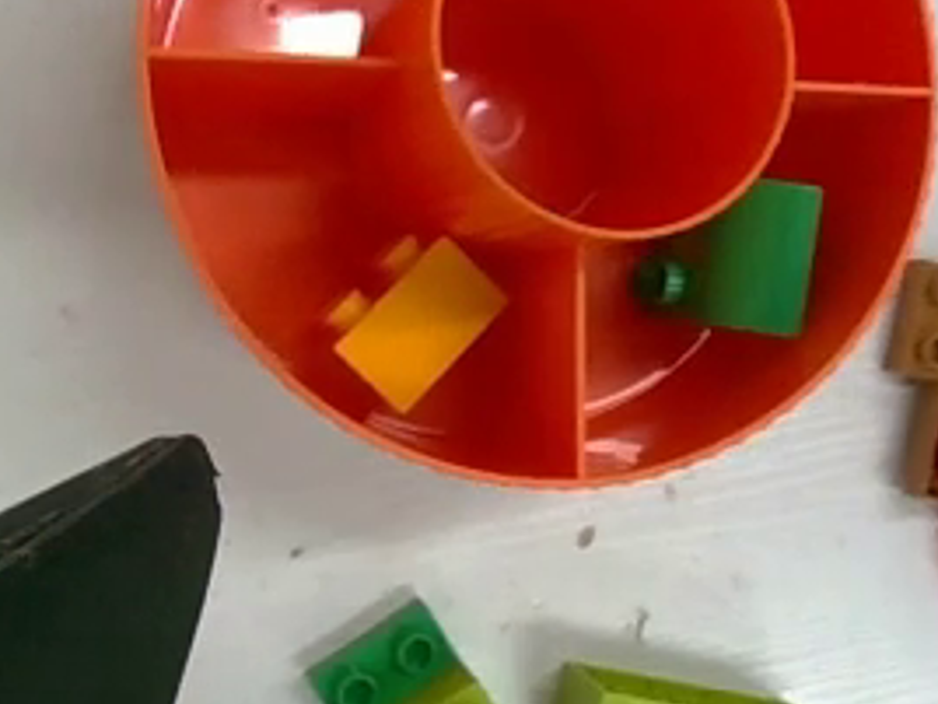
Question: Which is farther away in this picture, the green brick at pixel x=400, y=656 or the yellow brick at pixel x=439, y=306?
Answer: the green brick

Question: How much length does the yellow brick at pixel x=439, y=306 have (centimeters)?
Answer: 3.0 centimetres

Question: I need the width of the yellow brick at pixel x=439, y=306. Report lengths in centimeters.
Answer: 1.8 centimetres

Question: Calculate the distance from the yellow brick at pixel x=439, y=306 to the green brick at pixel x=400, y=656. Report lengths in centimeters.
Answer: 9.3 centimetres

